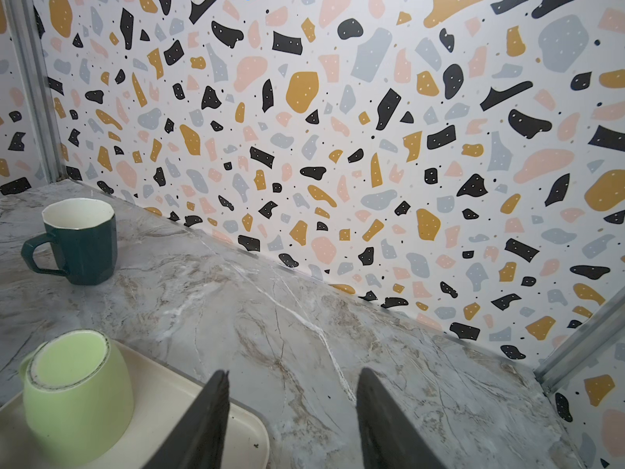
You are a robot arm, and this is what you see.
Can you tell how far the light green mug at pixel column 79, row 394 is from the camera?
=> 21 centimetres from the camera.
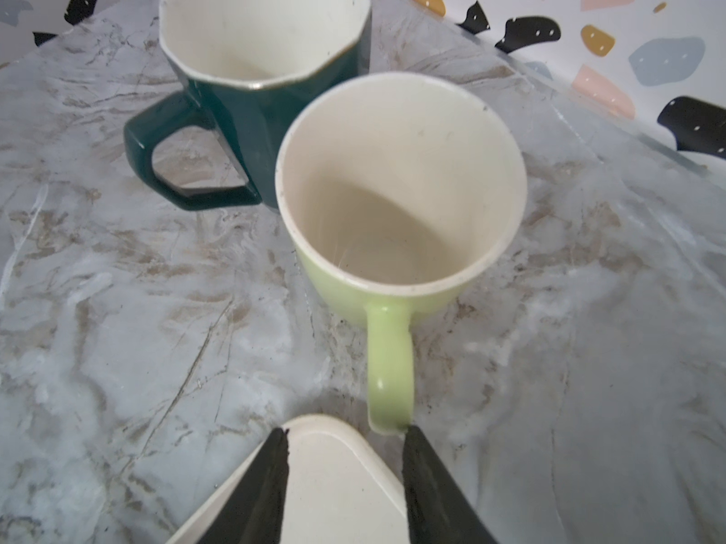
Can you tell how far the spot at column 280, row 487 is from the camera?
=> 8 centimetres from the camera.
